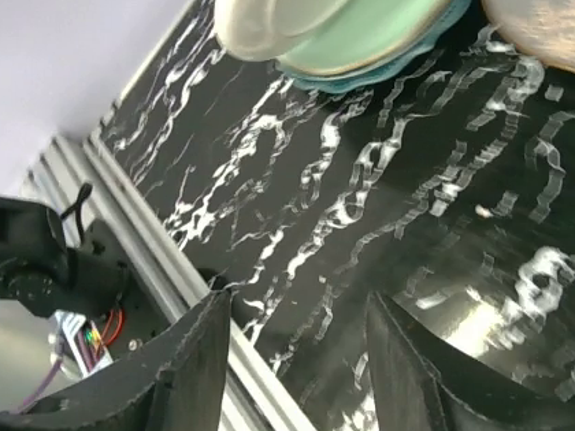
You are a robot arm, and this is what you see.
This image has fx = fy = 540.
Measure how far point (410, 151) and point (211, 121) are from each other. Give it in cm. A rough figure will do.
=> roughly 24 cm
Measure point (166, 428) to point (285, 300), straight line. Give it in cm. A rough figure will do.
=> roughly 36 cm
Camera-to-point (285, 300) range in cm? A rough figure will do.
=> roughly 44 cm
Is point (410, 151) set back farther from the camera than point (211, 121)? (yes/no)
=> no
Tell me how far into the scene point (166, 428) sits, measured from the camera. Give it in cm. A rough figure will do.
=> roughly 8 cm
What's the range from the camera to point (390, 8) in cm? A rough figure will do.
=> roughly 43 cm
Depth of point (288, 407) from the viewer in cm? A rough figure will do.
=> roughly 40 cm
